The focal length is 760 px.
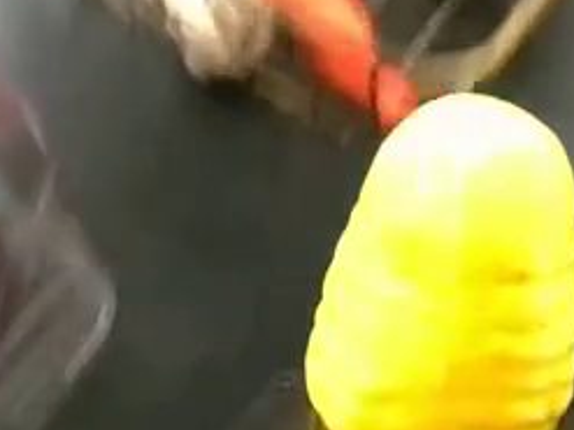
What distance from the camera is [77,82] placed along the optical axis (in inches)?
13.51

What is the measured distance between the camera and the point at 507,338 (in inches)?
3.06

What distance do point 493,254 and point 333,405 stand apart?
2.6 centimetres

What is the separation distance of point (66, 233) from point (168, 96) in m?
0.07

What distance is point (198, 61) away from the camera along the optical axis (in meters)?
0.32

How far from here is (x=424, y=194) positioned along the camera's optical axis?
3.09 inches

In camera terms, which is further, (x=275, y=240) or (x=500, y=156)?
(x=275, y=240)

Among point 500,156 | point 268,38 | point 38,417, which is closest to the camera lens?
point 500,156

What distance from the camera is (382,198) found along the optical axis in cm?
8.3

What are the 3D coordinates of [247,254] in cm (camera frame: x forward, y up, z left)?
(30.5, -1.6, 1.5)

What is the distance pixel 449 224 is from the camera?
0.08 metres

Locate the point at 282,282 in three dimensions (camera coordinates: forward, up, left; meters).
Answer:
(0.300, -0.027, 0.001)

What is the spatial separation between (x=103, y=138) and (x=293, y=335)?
12.0 cm

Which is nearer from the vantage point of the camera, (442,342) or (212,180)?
(442,342)

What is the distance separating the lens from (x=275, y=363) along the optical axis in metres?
0.29

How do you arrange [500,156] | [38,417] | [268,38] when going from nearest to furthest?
[500,156]
[38,417]
[268,38]

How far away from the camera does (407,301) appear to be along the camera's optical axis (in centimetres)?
7.9

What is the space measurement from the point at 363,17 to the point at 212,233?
108 mm

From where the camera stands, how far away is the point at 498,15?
1.123 feet

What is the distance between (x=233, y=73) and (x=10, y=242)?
0.378ft

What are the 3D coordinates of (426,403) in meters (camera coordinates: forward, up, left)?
(0.079, -0.020, -0.015)

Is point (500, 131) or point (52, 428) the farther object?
point (52, 428)

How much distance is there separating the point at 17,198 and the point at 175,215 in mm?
66
